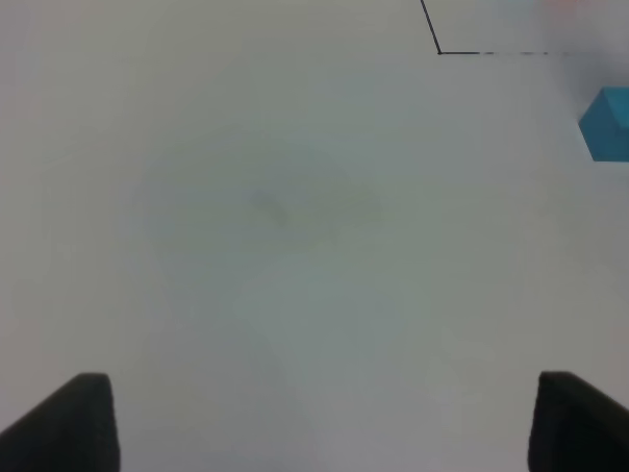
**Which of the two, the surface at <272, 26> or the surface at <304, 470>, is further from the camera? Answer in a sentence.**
The surface at <272, 26> is the farther one.

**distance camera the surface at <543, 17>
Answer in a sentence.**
It's 0.573 meters away.

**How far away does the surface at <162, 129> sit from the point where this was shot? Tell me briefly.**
0.448 meters, roughly.

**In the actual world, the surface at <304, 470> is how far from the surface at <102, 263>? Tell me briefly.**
Close to 0.169 meters.

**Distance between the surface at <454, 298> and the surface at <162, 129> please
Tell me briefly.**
0.232 meters

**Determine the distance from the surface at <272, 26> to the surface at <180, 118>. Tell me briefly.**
About 0.130 meters, straight-line.

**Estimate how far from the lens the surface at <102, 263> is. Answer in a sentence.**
The depth is 0.378 meters.

